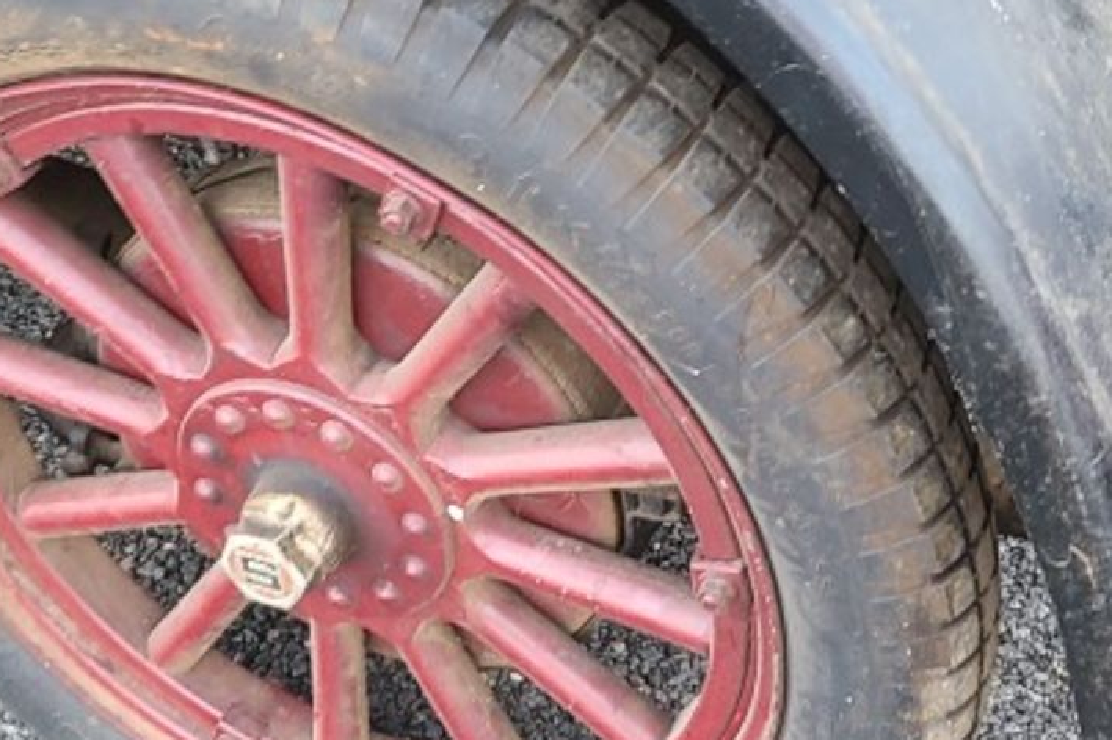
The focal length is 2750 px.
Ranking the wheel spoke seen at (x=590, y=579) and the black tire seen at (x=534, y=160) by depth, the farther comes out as the wheel spoke.
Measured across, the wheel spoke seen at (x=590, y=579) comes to 3 cm.
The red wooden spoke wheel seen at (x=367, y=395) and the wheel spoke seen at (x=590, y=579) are 16 cm apart.
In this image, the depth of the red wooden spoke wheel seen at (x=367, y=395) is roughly 148 cm.
